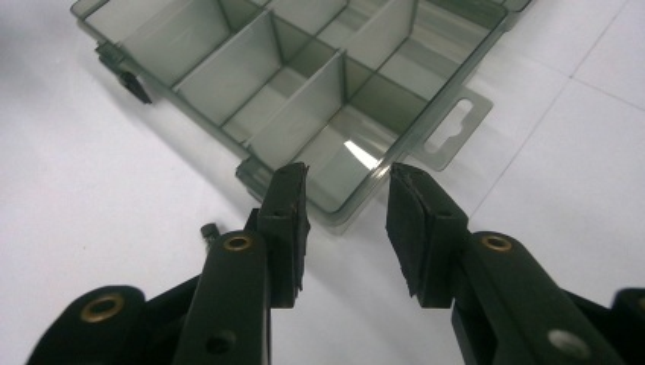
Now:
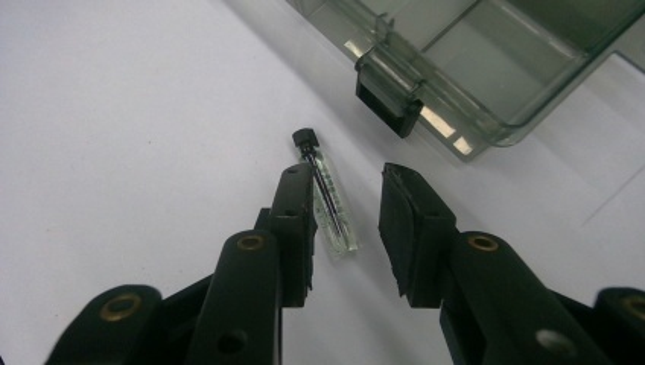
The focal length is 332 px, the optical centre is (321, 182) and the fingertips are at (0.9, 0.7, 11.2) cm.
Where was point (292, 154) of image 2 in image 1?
[202, 244]
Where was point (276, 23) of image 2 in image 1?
[188, 140]
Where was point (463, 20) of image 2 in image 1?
[328, 125]
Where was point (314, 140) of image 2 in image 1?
[216, 232]
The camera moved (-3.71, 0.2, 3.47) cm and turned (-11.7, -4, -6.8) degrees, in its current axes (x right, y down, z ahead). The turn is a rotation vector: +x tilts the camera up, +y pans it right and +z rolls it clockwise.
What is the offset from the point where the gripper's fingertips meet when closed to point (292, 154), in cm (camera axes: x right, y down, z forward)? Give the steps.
Same point in image 1: (202, 244)
Lens distortion: small
Corrected for the turn = (202, 244) rotated by (11.7, 4, 6.8) degrees = (227, 162)
Disparity in x = 227 - 292 = -65 px
Pixels from centre = 227 - 321 = -94 px
Depth = (focal length * move right - pixels from centre * move ahead) / disparity = (332 * (-3.71) - (-94) * 3.47) / (-65) = (-1231.72 - (-326.18)) / (-65) = -905.54 / (-65) = 13.9 cm
Right of the camera = (x - centre x) * depth / focal length = (292 - 321) * 13.9 / 332 = -1.2 cm
Down from the camera = (y - centre y) * depth / focal length = (154 - 182) * 13.9 / 332 = -1.2 cm
Offset = (right, down, depth) - fingertips = (-1.2, -1.2, 13.9) - (0.9, 0.7, 11.2) = (-2.1, -1.9, 2.7) cm
Is that point where the fingertips would close? no
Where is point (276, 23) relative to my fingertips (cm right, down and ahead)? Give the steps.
Same point in image 1: (188, 140)
Lens distortion: small
Corrected for the turn = (188, 140) rotated by (11.7, 4, 6.8) degrees = (218, 56)
Disparity in x = 218 - 276 = -58 px
Pixels from centre = 218 - 321 = -103 px
Depth = (focal length * move right - pixels from centre * move ahead) / disparity = (332 * (-3.71) - (-103) * 3.47) / (-58) = (-1231.72 - (-357.41)) / (-58) = -874.31 / (-58) = 15.1 cm
Right of the camera = (x - centre x) * depth / focal length = (276 - 321) * 15.1 / 332 = -2.0 cm
Down from the camera = (y - centre y) * depth / focal length = (23 - 182) * 15.1 / 332 = -7.2 cm
Offset = (right, down, depth) - fingertips = (-2.0, -7.2, 15.1) - (0.9, 0.7, 11.2) = (-2.9, -7.9, 3.9) cm
Is that point where the fingertips would close? no
